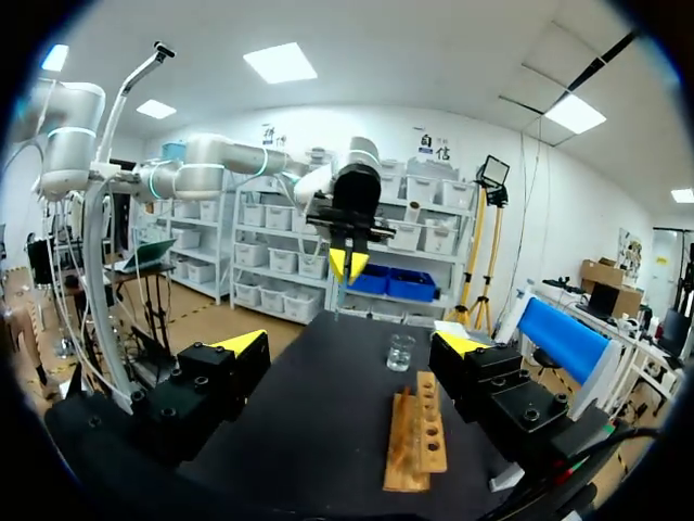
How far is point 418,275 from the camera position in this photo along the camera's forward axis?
2295mm

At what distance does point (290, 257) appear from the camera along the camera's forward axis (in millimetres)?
2168

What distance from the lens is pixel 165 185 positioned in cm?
47.2

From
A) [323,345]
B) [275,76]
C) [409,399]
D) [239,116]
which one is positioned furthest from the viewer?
[239,116]

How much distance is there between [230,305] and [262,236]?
37.07 inches

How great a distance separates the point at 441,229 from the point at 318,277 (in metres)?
1.209

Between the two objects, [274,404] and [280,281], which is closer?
[274,404]

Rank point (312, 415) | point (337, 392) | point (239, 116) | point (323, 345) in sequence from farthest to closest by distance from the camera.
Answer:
point (239, 116) > point (323, 345) > point (337, 392) > point (312, 415)

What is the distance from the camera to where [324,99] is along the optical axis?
7.726ft

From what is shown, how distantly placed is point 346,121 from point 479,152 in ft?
5.310

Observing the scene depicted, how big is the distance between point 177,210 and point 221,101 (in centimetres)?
164.5

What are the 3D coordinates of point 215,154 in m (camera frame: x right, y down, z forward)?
(-0.358, -0.261, 0.482)

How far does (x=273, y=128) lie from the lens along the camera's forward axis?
8.539 feet

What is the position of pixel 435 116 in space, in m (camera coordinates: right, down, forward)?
(0.981, -1.611, 2.206)

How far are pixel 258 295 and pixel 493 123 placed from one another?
3409 millimetres

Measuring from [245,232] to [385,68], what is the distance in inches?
98.73

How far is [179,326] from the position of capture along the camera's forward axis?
66.18 inches

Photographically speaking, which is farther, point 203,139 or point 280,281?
point 280,281

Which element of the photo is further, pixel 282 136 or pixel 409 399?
pixel 282 136

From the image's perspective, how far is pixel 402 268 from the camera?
247.6cm

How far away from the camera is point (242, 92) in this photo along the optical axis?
2139 mm

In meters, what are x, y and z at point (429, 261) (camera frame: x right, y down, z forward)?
(0.857, 0.074, 2.408)

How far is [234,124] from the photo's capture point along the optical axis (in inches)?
107.21
